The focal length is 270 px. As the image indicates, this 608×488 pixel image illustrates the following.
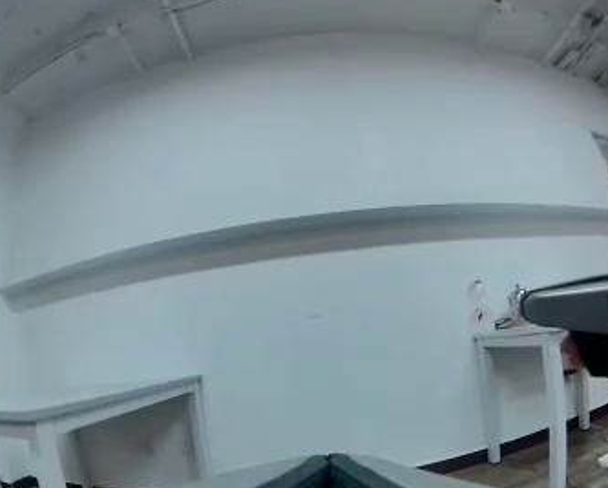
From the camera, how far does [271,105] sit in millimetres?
1804

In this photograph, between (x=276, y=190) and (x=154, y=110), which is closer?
(x=276, y=190)

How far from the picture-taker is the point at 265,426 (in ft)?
4.075

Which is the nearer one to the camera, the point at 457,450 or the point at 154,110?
the point at 457,450

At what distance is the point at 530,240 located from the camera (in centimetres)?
153.4

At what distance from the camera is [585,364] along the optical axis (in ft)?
0.460

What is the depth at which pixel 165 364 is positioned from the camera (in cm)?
140.5

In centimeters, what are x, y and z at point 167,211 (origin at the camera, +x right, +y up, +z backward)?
(-78.4, 21.5, -157.3)

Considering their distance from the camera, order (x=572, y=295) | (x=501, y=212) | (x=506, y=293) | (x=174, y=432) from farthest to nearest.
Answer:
1. (x=501, y=212)
2. (x=506, y=293)
3. (x=174, y=432)
4. (x=572, y=295)

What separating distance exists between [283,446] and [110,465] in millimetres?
1175

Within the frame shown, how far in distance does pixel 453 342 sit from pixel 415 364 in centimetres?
26.1

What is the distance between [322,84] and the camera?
1.851 metres

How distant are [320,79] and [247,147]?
72.4cm

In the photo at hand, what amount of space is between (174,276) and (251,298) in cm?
50.0

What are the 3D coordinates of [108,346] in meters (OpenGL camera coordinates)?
(-1.240, -0.563, -1.468)

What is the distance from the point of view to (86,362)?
1.441 m

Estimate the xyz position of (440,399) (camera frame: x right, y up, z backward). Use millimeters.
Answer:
(751, -812, -1221)

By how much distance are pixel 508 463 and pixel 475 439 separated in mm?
240

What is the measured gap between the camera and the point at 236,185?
62.64 inches

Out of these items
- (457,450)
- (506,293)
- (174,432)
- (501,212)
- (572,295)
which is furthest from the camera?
(501,212)

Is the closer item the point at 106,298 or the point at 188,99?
the point at 106,298

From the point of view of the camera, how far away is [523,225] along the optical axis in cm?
157.6

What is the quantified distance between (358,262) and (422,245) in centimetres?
39.7
